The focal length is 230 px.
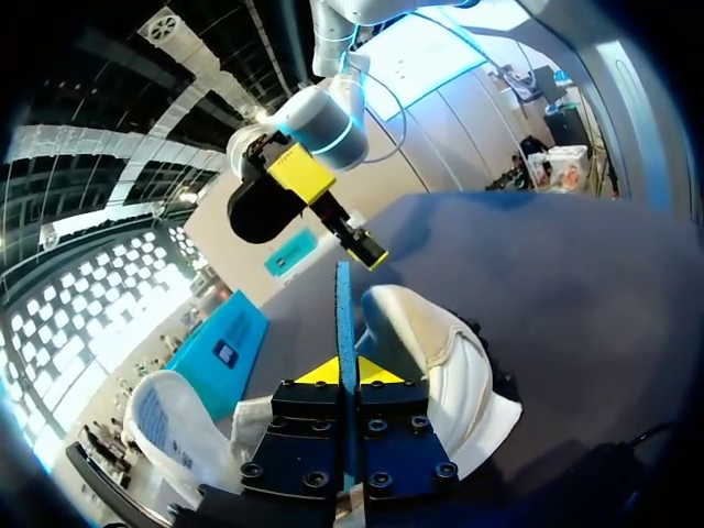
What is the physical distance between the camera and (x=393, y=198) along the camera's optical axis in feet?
6.63

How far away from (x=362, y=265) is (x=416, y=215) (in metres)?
0.20

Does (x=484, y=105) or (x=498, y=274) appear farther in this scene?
(x=484, y=105)

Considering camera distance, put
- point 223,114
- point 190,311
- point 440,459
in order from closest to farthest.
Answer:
point 440,459 → point 223,114 → point 190,311

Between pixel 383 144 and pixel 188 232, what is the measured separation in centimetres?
228.8

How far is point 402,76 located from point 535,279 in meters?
1.81

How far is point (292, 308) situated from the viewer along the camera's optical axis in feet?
2.08

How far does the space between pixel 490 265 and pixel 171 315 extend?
746.3cm

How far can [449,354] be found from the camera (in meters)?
0.09

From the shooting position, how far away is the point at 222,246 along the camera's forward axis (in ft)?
7.48

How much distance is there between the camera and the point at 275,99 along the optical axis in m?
4.79

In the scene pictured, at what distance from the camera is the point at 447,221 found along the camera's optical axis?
42.6 centimetres

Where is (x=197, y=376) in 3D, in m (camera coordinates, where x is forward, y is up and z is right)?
(0.311, -0.187, -0.267)

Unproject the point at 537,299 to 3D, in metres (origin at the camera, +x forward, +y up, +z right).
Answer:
(0.158, -0.027, 0.168)

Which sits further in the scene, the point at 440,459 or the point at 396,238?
the point at 396,238

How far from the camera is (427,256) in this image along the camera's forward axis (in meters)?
0.37

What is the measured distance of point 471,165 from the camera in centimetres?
198.0
